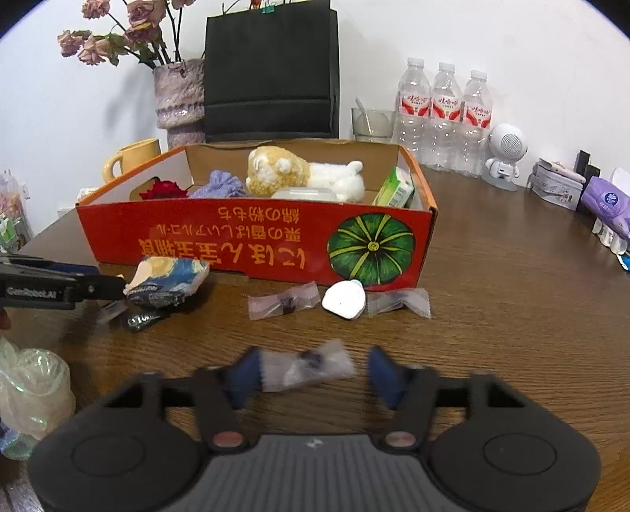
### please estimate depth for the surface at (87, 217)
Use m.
Looks like 0.219 metres.

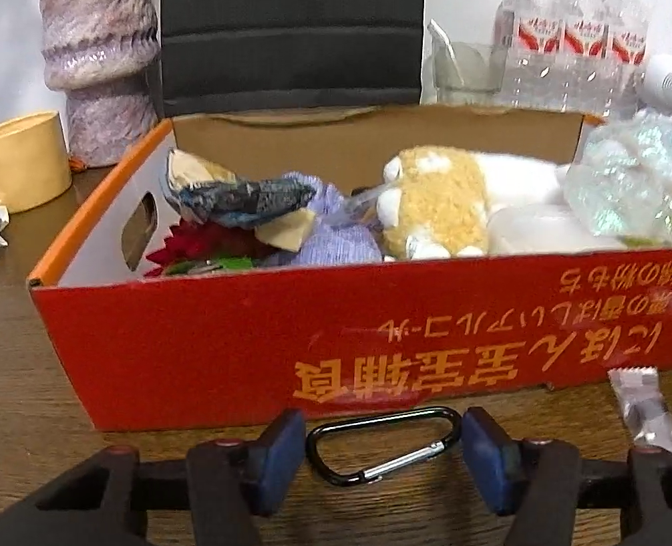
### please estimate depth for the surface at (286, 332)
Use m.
Looks like 0.161 metres.

